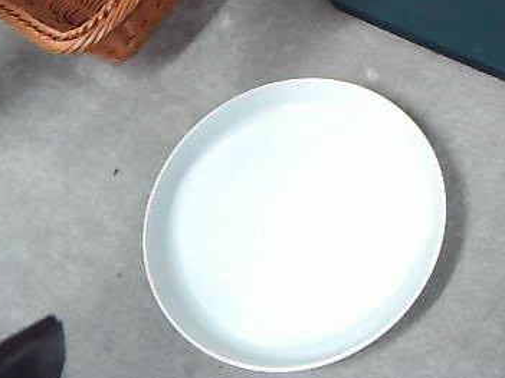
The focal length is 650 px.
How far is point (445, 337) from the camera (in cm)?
34.6
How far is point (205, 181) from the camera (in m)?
0.425
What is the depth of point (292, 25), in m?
0.466
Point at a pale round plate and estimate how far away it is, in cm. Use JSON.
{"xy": [297, 210], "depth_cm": 39.9}
